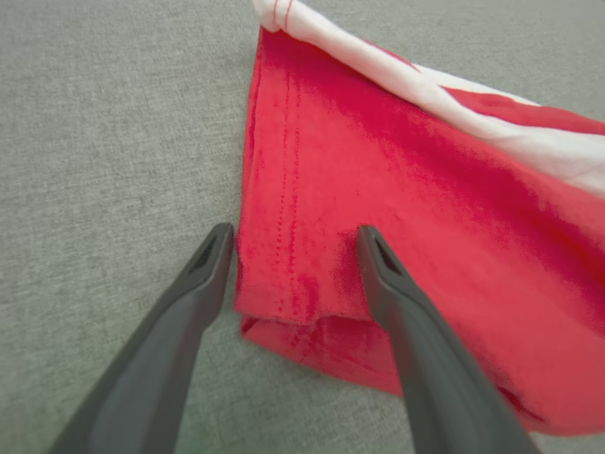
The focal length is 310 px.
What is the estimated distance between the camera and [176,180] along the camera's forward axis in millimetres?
112

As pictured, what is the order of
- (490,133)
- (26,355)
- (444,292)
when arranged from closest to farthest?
(26,355) → (444,292) → (490,133)

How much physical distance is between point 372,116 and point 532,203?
7.7 centimetres

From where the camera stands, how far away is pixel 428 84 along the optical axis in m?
0.134

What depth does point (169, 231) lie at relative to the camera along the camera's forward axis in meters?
0.105

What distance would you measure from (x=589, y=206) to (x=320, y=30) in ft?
0.441

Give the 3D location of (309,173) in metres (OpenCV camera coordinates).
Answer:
(0.003, -0.021, 0.123)

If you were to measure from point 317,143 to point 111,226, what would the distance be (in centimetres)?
8.5

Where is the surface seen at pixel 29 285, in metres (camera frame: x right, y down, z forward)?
(-0.083, 0.018, 0.088)

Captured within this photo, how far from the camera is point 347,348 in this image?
10.3 centimetres

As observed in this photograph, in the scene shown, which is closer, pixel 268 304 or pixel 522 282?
pixel 268 304

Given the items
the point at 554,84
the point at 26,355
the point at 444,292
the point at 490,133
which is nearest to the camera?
the point at 26,355

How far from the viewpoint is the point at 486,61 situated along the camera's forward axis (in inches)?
7.99

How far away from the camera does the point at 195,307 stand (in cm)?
7.3

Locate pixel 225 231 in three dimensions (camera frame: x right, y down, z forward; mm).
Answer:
(-24, 1, 96)

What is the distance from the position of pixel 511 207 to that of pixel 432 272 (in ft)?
0.175

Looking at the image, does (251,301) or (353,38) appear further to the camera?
(353,38)

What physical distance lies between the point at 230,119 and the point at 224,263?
2.78 inches

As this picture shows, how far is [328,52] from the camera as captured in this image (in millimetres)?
131

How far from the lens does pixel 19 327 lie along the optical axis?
84 mm

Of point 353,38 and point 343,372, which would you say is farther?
point 353,38

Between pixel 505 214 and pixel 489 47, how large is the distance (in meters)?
0.148

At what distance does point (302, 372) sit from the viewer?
0.102 metres
